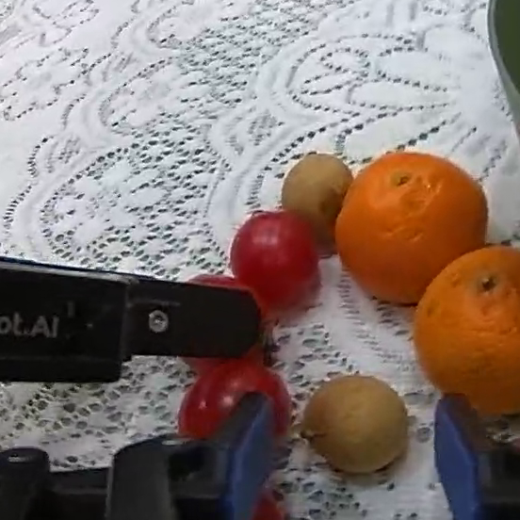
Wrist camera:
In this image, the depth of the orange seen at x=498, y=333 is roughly 16.7 cm.
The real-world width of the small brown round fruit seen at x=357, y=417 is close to 2.7 cm.
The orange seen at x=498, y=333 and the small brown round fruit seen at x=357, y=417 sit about 4.1 cm from each other.
